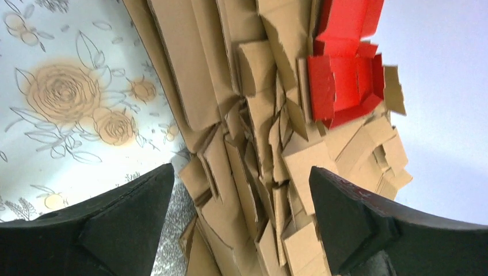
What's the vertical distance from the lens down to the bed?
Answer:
The camera is 0.213 metres above the bed.
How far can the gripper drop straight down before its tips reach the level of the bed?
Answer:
To bring its tips level with the bed, the hand must descend 0.109 metres.
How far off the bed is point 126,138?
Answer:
Measured up from the bed, point 126,138 is at 0.000 metres.
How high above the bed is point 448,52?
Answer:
Relative to the bed, the height of point 448,52 is 0.135 metres.
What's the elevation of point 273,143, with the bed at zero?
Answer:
Point 273,143 is 0.049 metres above the bed.
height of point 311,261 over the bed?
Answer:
Relative to the bed, the height of point 311,261 is 0.078 metres.
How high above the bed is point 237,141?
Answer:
Relative to the bed, the height of point 237,141 is 0.036 metres.
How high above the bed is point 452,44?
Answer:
Relative to the bed, the height of point 452,44 is 0.140 metres.
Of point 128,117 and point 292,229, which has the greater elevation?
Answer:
Of point 128,117 and point 292,229, point 292,229 is higher.
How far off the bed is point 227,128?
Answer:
Relative to the bed, the height of point 227,128 is 0.032 metres.
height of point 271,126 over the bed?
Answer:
Relative to the bed, the height of point 271,126 is 0.045 metres.
